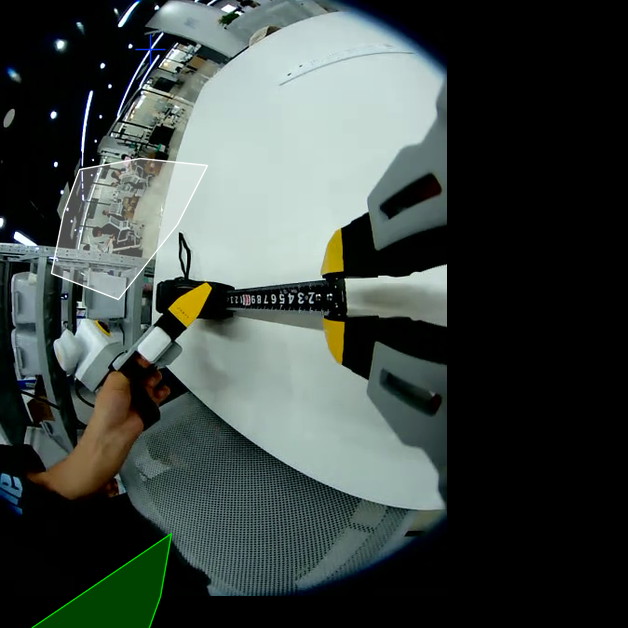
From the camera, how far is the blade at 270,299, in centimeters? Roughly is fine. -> The range from the camera to the blade at 270,299 is 16 cm.
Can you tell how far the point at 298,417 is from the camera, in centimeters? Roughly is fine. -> The point at 298,417 sits 16 cm from the camera.
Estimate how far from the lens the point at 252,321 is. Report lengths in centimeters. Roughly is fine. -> The distance from the camera to the point at 252,321 is 23 cm.
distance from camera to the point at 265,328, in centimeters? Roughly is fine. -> The distance from the camera to the point at 265,328 is 21 cm.
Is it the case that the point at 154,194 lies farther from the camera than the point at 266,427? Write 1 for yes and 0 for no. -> 1
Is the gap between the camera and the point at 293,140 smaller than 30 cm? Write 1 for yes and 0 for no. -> 1
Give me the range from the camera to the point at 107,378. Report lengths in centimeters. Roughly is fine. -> The z-distance from the camera to the point at 107,378 is 17 cm.
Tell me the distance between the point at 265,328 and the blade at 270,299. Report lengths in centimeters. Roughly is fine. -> The Euclidean distance from the point at 265,328 to the blade at 270,299 measures 6 cm.
